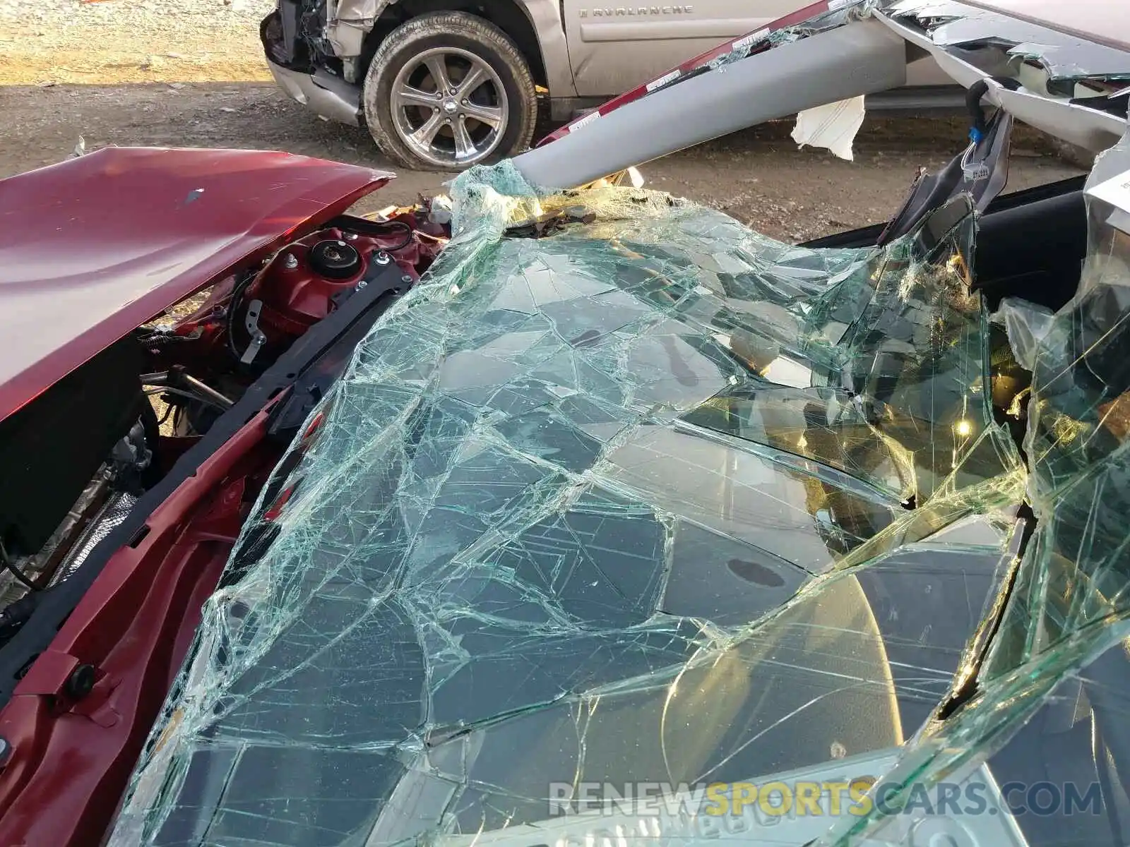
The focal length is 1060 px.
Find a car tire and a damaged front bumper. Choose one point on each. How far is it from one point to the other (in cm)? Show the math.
Car tire: at (448, 111), depth: about 478.5 cm
Damaged front bumper: at (305, 71), depth: about 487.4 cm
Gap in the image plane: about 69.4 cm
Depth gap = 487.4 - 478.5 = 8.9 cm
Distance = sqrt(gap in the image plane^2 + depth gap^2) = sqrt(69.4^2 + 8.9^2) = 70.0 cm
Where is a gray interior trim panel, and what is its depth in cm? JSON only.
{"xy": [723, 104], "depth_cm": 255.3}
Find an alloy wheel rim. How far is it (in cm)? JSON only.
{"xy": [450, 107], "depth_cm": 477.3}
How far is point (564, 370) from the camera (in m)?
2.186
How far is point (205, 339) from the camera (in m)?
2.732
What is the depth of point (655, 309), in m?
2.321
